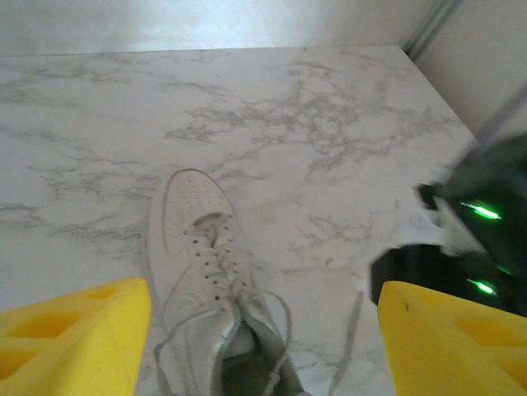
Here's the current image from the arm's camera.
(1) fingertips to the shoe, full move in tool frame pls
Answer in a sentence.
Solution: The move is 27 mm left, 129 mm down and 77 mm forward.
